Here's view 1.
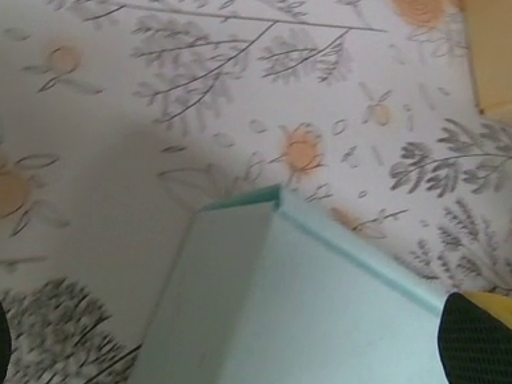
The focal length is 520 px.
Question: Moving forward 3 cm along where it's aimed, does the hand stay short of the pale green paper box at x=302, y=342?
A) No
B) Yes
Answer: A) No

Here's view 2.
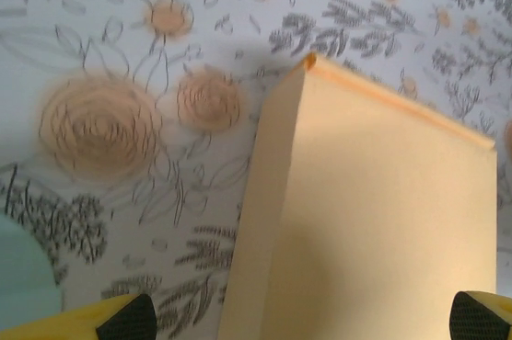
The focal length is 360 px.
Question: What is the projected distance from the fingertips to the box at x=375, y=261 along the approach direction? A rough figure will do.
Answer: 3 cm

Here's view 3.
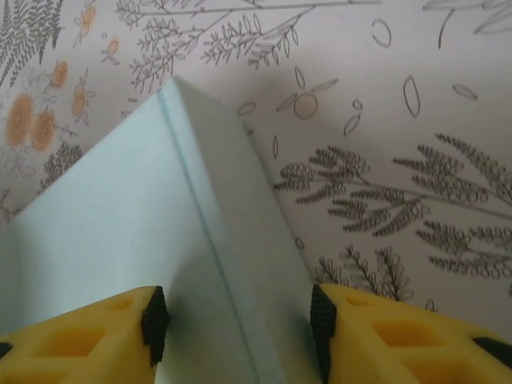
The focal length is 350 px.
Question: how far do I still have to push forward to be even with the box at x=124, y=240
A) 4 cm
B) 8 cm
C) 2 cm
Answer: C) 2 cm

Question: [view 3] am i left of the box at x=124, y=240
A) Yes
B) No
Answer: B) No

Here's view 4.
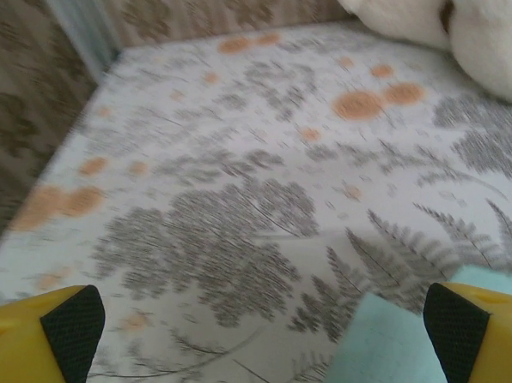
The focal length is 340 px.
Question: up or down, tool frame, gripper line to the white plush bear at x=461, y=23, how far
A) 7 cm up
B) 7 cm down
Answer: A) 7 cm up

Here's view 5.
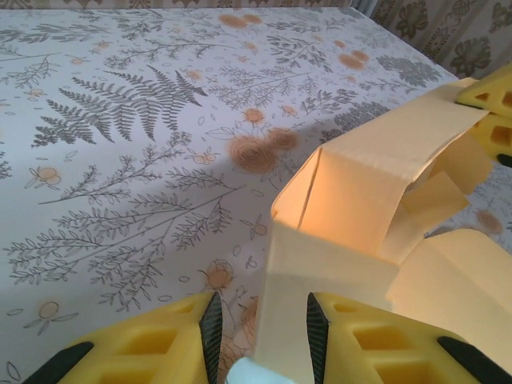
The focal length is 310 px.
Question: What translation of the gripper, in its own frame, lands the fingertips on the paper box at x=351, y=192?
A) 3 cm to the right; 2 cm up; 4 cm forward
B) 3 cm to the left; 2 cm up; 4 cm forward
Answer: A) 3 cm to the right; 2 cm up; 4 cm forward

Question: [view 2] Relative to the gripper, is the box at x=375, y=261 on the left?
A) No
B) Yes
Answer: A) No

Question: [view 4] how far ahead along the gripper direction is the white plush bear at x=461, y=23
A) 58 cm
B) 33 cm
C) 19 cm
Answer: C) 19 cm

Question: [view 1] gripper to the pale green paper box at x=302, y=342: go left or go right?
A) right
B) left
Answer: A) right

